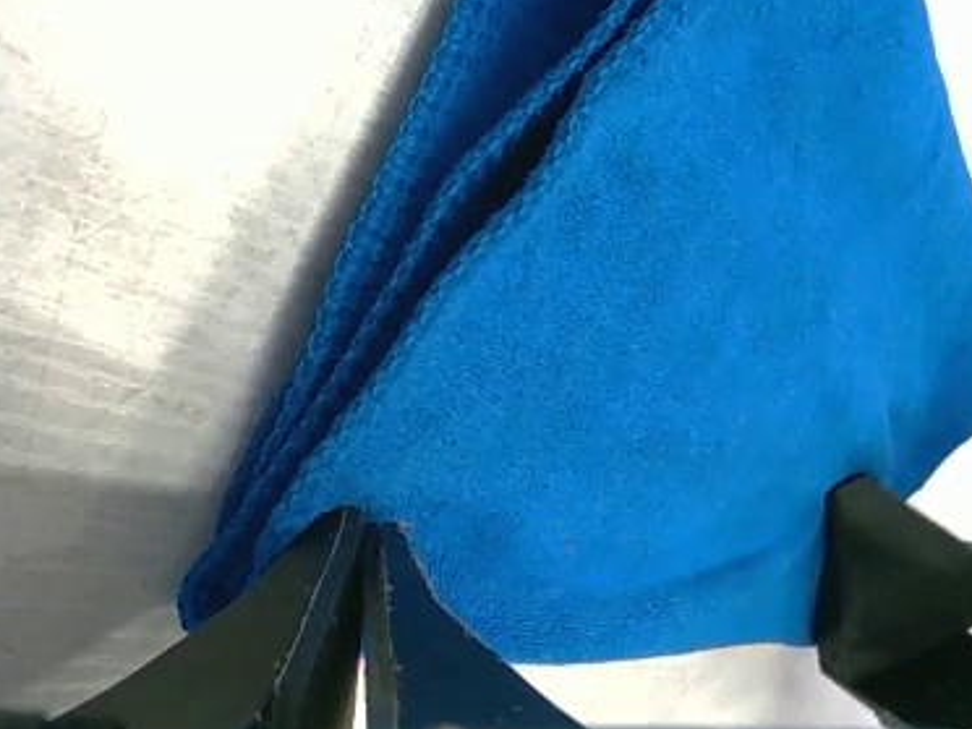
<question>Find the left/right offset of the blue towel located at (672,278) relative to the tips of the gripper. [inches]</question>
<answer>Maybe 2.2 in right.</answer>
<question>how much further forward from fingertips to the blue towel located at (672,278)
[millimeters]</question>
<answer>Roughly 58 mm ahead of the tips.</answer>
